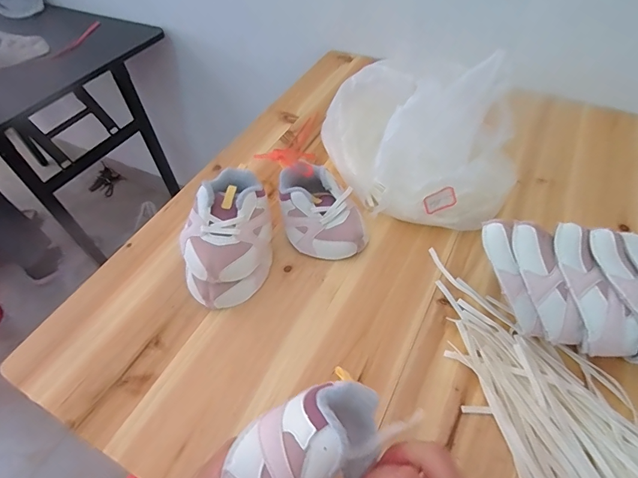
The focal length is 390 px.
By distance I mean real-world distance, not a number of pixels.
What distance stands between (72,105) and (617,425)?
1.271 m

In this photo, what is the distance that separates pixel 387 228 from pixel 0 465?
130.0 cm

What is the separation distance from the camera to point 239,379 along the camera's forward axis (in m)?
0.400

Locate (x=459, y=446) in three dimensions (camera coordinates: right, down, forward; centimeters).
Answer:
(12.5, 18.6, 34.6)

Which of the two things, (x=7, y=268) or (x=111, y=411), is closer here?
(x=111, y=411)

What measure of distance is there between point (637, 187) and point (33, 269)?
1723 mm

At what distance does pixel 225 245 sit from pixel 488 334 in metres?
0.296

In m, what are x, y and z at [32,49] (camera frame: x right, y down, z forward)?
(-0.710, -0.471, 0.981)

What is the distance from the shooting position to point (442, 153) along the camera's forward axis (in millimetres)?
471

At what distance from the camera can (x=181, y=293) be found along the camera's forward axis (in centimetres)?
46.7

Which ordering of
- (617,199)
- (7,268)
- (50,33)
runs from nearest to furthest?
(617,199), (50,33), (7,268)

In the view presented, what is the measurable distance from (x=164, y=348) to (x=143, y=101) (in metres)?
1.035

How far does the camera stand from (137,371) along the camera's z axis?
1.350 feet

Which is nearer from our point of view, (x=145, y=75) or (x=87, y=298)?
(x=87, y=298)

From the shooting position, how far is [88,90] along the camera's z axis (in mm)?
1043

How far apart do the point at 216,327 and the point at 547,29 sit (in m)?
0.712

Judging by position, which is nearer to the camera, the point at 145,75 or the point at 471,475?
the point at 471,475

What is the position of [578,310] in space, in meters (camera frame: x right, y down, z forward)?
(0.228, 0.063, 0.337)

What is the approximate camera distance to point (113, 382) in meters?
0.408

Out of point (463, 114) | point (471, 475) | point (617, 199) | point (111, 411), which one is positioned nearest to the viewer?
point (471, 475)

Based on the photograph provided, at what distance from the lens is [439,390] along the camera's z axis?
1.236 ft

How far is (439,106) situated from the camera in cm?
45.6

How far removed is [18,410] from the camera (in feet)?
3.829
